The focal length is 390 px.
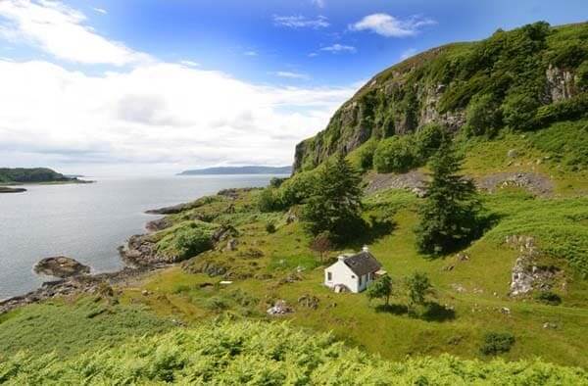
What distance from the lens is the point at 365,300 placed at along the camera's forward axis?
4450cm

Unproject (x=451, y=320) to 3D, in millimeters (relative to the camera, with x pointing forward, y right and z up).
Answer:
(37531, 14962, -12165)

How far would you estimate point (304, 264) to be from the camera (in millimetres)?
62062

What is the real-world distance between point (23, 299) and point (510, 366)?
226 ft

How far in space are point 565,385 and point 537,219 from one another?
3695 cm

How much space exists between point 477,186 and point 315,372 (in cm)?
6057

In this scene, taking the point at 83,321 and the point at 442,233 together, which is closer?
the point at 83,321

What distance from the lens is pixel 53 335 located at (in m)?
41.1

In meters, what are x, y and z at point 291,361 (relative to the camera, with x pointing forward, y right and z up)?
(18.22, -0.11, -7.76)

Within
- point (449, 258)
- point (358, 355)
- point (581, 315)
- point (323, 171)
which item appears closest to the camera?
point (358, 355)

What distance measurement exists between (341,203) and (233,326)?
155 feet

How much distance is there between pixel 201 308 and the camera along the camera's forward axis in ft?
157

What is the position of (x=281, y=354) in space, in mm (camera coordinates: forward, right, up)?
(19703, -612, -8051)

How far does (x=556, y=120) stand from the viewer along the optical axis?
7306 cm

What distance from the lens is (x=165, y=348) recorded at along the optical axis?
18938 millimetres

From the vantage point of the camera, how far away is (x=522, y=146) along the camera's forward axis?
7231 cm

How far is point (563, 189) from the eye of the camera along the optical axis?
57375 millimetres

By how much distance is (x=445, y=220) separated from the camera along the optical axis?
2157 inches

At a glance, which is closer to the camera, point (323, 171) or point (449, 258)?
point (449, 258)

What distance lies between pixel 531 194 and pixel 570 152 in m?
11.9

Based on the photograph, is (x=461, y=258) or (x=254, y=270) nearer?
(x=461, y=258)

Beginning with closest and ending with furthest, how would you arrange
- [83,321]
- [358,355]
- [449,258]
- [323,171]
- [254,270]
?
[358,355] → [83,321] → [449,258] → [254,270] → [323,171]

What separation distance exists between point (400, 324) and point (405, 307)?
3821 millimetres
